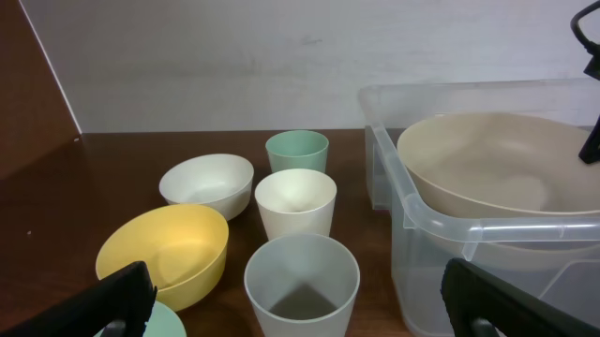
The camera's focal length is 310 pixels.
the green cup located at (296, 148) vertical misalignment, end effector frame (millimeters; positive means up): -83
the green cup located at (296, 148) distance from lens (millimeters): 410
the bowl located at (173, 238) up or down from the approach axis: down
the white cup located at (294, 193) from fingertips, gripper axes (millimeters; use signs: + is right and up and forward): (-7, -97, 215)
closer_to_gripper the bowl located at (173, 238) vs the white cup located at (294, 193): white cup
